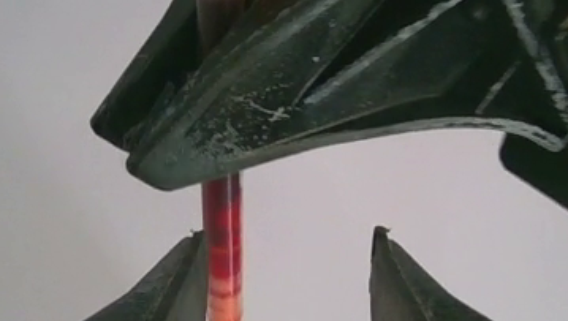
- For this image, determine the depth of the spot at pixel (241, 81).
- Around 13.4 cm.
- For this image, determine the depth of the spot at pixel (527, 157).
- Around 23.6 cm.
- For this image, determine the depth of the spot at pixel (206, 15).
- Around 13.6 cm.
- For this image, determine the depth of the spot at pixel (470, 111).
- Around 17.2 cm.
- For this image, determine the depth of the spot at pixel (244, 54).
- Around 13.1 cm.
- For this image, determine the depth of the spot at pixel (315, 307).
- Around 71.9 cm.
